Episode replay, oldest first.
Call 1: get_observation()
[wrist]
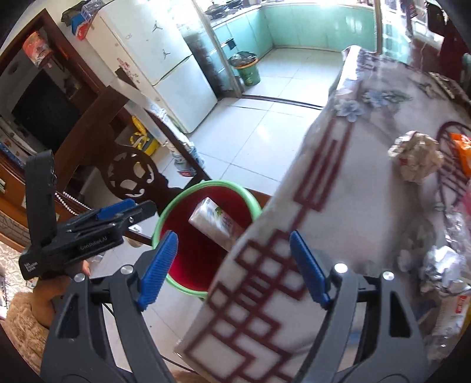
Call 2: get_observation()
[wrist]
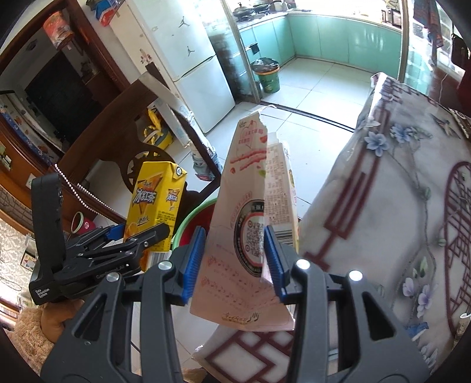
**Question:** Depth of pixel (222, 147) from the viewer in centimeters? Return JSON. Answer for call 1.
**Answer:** {"answer_cm": 140.7}

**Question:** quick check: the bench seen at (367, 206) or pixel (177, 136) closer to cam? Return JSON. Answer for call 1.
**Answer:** {"answer": "bench seen at (367, 206)"}

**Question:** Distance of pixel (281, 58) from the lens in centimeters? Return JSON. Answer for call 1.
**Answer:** {"answer_cm": 188.9}

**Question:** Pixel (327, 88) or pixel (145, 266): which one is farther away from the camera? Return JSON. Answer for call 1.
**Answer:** {"answer": "pixel (327, 88)"}

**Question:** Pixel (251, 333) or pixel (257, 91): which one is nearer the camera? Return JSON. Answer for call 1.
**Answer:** {"answer": "pixel (251, 333)"}

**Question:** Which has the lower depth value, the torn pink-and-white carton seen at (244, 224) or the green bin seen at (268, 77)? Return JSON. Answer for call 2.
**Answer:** {"answer": "torn pink-and-white carton"}

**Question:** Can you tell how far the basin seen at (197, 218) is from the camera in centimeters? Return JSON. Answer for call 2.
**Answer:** {"answer_cm": 42.3}

